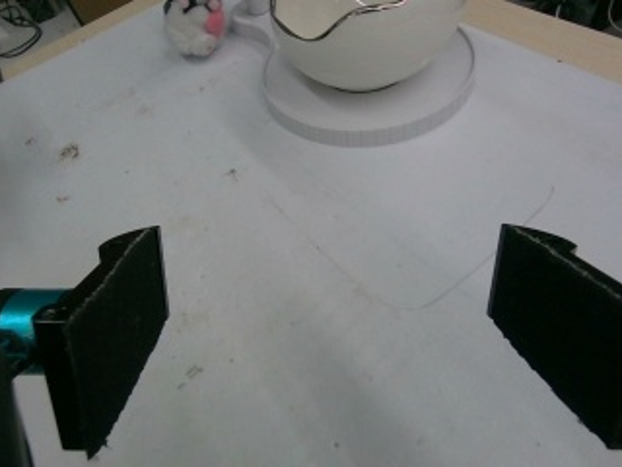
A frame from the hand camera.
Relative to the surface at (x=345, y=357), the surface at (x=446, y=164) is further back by 6.7 centimeters.
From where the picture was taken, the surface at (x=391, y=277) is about 24.3 centimeters away.
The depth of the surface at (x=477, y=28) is 37.5 centimeters.
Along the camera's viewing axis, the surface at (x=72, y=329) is 6.3 centimeters out.
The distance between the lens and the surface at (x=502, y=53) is 34.4 centimeters.
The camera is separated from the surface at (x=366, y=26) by 24.7 centimeters.
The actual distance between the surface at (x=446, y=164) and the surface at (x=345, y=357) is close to 14.7 centimeters.
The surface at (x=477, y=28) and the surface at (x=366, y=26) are 18.0 centimeters apart.
